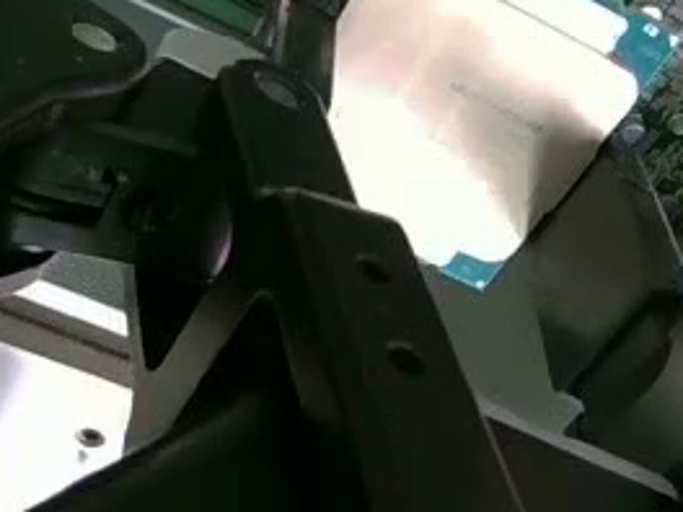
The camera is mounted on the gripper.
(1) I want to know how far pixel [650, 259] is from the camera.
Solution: 13.2 centimetres
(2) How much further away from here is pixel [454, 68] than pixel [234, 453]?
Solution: 6.7 centimetres
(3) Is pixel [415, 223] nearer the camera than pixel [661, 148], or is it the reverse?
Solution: pixel [415, 223]
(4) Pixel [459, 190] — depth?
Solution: 15.5 centimetres
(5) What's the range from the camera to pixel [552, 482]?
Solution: 8.9 centimetres
